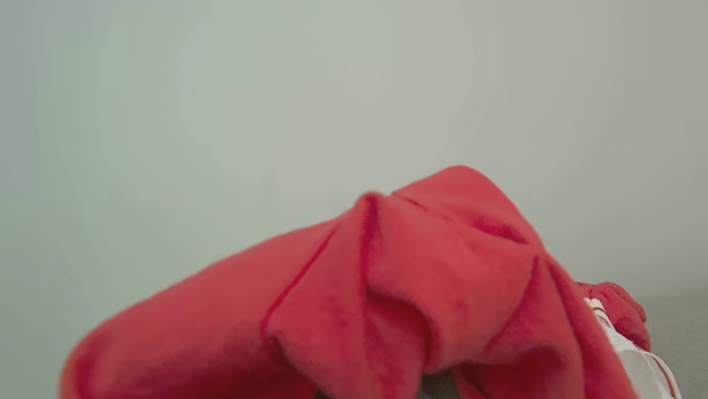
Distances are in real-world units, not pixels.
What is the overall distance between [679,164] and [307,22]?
64.9cm

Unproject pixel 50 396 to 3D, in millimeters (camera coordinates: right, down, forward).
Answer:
(-506, 329, 733)

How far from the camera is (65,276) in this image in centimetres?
67.8

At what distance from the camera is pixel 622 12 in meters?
0.627

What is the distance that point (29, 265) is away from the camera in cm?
66.9

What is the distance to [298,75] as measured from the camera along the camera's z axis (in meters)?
0.625

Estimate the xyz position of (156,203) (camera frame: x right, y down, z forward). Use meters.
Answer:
(-0.285, 0.008, 0.660)

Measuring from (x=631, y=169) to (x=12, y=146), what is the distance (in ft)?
3.045

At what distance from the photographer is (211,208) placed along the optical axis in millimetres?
667

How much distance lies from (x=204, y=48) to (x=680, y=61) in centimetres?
71.1

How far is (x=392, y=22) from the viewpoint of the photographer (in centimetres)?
61.4

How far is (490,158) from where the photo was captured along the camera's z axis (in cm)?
67.5

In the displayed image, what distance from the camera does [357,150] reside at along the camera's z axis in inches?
25.95

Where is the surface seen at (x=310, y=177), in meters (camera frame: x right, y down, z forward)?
(-0.065, -0.031, 0.666)

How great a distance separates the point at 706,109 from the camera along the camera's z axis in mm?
676

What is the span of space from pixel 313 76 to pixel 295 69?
26 millimetres

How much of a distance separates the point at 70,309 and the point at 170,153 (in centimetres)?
30.0

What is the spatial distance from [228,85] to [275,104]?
65 millimetres
